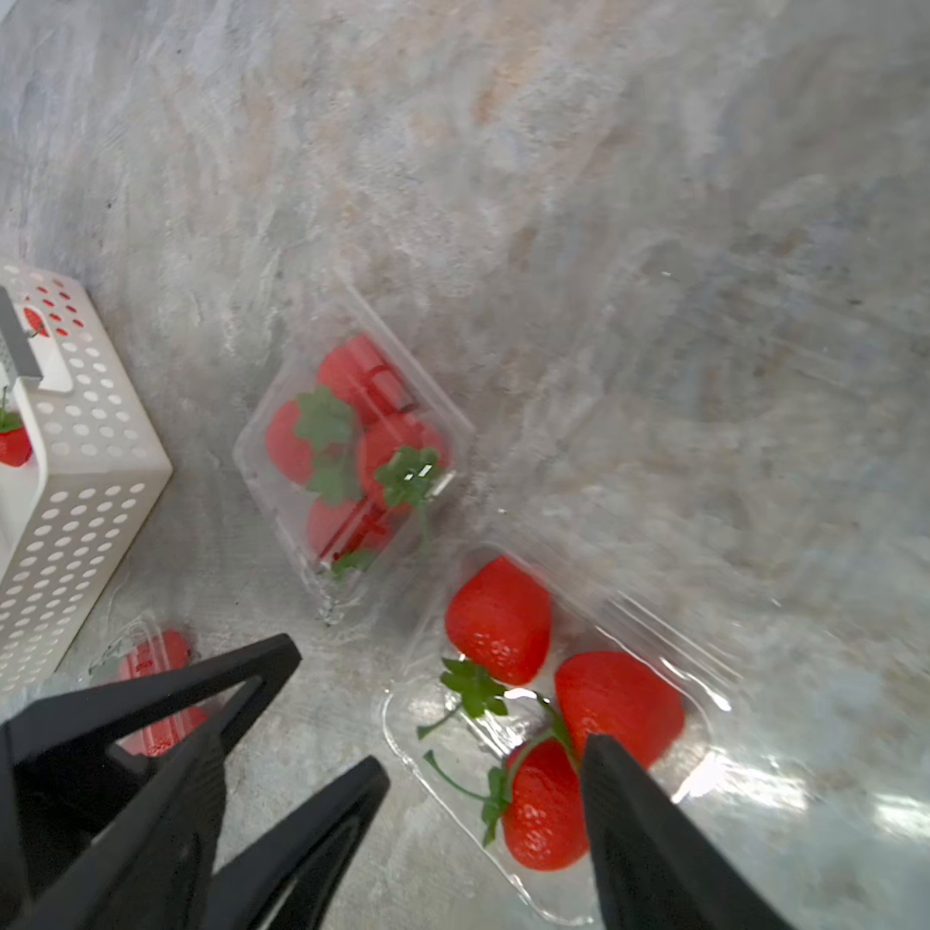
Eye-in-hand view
Q1. Is the white basket at pixel (28, 531) located at the right of the gripper, in this picture?
A1. No.

Q2. How far must the jaws travel forward to reach the level of the strawberry at pixel (617, 699)? Tell me briefly.
A2. 5.8 cm.

Q3. In which direction and by how much should the end effector translate sideways to align with the strawberry at pixel (617, 699)? Tell me briefly.
A3. 6.6 cm to the right, approximately.

Q4. How far forward until the jaws are level with the white basket at pixel (28, 531)? Tell me briefly.
A4. Looks like 19.1 cm.

